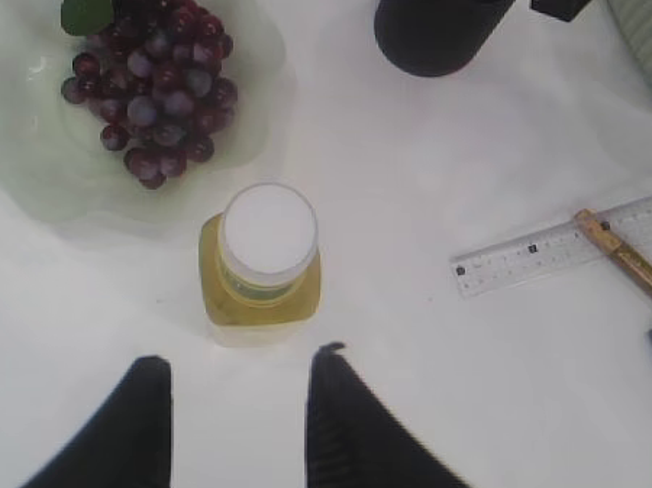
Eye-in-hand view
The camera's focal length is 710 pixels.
Operator: Should the TCP slide left or right to align with the yellow bottle at [265, 259]?
Robot: Should be right.
Operator: I need the approach-axis distance from the fingertips to the yellow bottle at [265, 259].
Robot: That'd be 15.2 centimetres.
